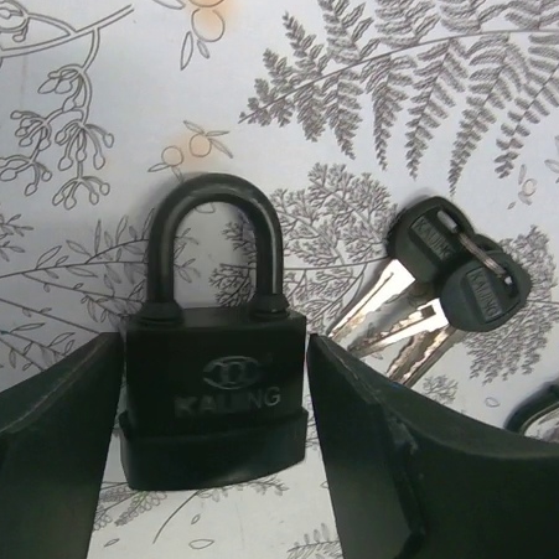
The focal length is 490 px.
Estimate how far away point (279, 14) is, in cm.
14.2
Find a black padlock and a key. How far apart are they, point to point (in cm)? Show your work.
Black padlock: pixel (216, 418), depth: about 13.5 cm
Key: pixel (424, 246), depth: about 16.4 cm
Offset in the image plane: about 8.6 cm
Depth offset = 16.4 - 13.5 = 2.9 cm
Straight-line distance = sqrt(offset in the image plane^2 + depth offset^2) = sqrt(8.6^2 + 2.9^2) = 9.1 cm
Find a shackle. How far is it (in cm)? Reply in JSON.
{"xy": [226, 189], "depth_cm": 14.1}
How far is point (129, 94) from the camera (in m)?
0.136
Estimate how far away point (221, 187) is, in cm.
14.1
